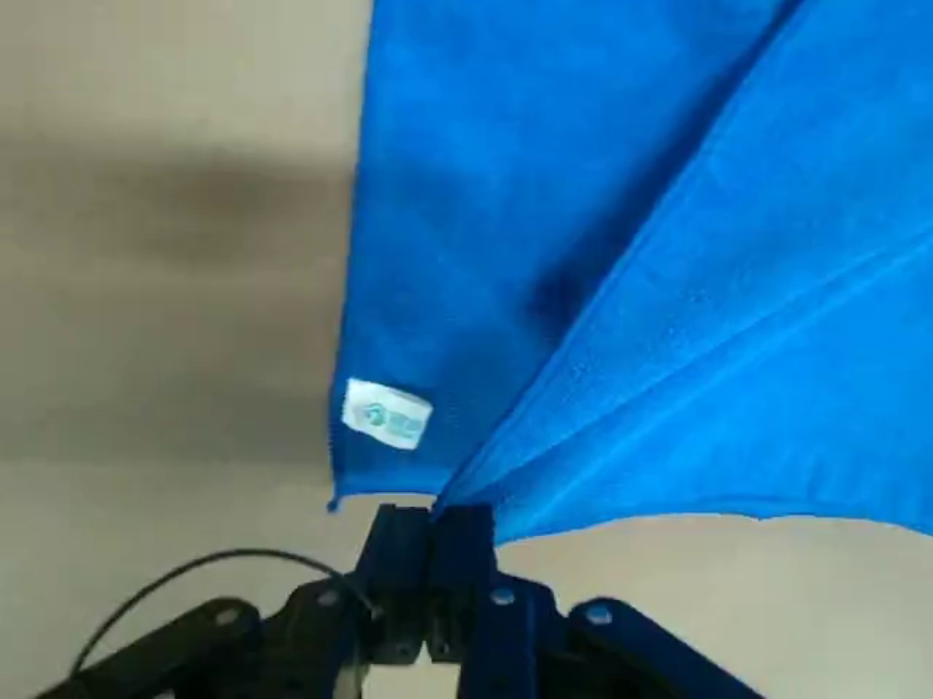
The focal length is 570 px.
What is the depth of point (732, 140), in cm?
20.8
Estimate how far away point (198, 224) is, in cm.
18.8
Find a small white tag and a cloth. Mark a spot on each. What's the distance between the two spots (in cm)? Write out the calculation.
Small white tag: pixel (385, 418), depth ≈ 22.5 cm
Cloth: pixel (583, 190), depth ≈ 20.3 cm
Difference across the image ≈ 11.3 cm
Depth difference = 22.5 − 20.3 = 2.2 cm
Straight-line distance = √(difference across the image² + depth difference²) = √(11.3² + 2.2²) = 11.5 cm
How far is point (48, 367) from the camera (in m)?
0.198
